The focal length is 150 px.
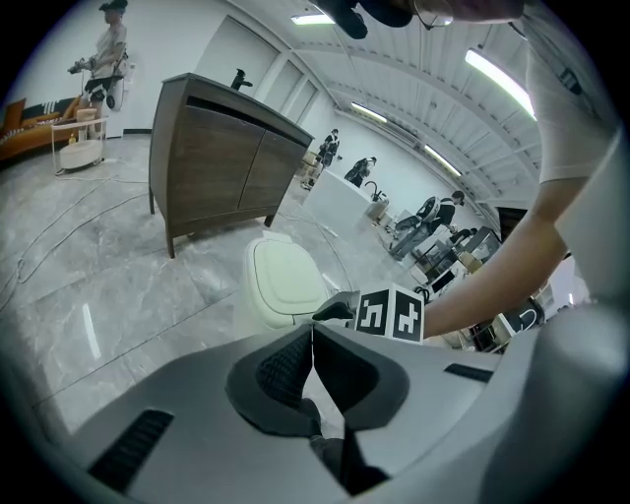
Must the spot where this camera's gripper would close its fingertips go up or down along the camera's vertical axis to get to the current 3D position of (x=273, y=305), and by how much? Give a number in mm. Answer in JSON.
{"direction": "down", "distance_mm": 51}

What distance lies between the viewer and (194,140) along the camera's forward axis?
34.7 centimetres

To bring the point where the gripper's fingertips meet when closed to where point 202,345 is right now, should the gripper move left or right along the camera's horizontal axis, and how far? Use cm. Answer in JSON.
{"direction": "left", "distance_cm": 42.1}

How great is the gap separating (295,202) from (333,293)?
1.432m

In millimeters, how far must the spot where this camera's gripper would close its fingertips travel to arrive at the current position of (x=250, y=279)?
251

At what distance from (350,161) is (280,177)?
483.0cm

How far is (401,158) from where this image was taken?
384.8 centimetres

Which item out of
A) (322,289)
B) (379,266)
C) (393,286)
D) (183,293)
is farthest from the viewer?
(379,266)

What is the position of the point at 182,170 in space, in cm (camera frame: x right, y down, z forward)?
(-46.1, -30.0, 38.9)

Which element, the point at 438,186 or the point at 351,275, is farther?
the point at 438,186

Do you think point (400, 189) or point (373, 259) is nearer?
point (373, 259)

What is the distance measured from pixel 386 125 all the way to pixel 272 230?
502.8 cm

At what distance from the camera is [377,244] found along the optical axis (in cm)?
268.1

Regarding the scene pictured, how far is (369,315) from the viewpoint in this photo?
16.6 centimetres

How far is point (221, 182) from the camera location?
22.71 inches

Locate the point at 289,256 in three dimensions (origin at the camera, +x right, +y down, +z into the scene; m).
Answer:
(-0.065, 0.005, 0.432)

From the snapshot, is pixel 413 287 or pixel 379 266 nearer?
pixel 379 266

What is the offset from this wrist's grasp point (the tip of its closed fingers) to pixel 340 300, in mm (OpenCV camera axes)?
(45, 33, 160)

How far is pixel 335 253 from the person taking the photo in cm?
150.2

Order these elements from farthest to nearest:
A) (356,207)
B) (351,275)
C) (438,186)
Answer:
(438,186) → (356,207) → (351,275)

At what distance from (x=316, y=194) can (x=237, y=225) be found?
1.149 m

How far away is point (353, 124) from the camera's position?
4075 millimetres

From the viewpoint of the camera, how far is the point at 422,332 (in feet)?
0.477

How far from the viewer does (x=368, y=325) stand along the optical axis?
0.526ft

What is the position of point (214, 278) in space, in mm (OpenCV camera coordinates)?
(-485, 115, 658)

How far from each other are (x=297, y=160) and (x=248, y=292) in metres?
0.909

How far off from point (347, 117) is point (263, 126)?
5.658m
